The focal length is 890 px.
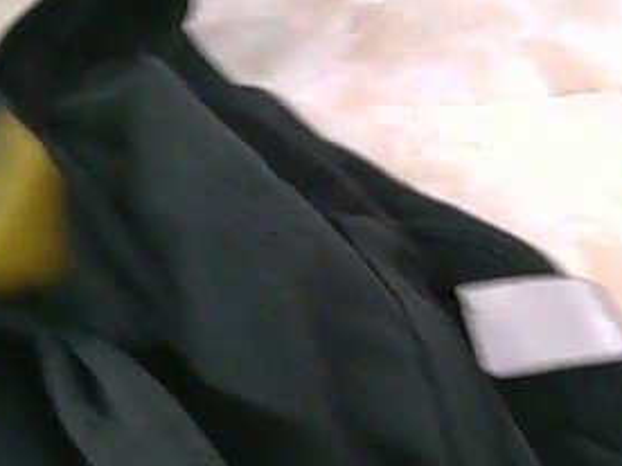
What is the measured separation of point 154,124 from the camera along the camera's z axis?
21.5 cm

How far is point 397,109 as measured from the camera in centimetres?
36.1

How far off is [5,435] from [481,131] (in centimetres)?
21.9

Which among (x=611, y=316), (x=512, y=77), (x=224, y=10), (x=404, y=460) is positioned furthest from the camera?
(x=224, y=10)

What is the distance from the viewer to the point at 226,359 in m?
0.18

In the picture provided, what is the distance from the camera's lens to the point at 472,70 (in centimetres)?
37.1

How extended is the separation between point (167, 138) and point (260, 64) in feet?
0.61

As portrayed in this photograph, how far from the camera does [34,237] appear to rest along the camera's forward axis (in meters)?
0.19

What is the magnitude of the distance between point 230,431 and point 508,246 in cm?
14.6

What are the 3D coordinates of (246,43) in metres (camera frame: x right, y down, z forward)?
(-0.029, -0.083, 0.402)

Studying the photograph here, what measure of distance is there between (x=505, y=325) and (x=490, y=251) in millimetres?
33

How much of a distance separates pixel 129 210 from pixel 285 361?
0.173 feet

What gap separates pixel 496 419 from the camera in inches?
7.78

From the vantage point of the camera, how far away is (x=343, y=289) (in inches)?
7.81

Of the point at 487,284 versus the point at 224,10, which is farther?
the point at 224,10

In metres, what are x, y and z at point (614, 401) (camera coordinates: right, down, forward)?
(0.084, 0.047, 0.245)

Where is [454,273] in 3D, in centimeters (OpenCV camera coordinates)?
(4.5, 1.3, 28.0)

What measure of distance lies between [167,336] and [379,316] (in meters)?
0.05

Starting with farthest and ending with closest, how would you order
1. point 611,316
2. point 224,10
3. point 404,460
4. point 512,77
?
1. point 224,10
2. point 512,77
3. point 611,316
4. point 404,460

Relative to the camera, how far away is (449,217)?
0.30 metres

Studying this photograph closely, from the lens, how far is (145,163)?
0.682 ft

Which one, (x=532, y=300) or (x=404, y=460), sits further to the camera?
(x=532, y=300)

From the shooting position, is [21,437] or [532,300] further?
[532,300]
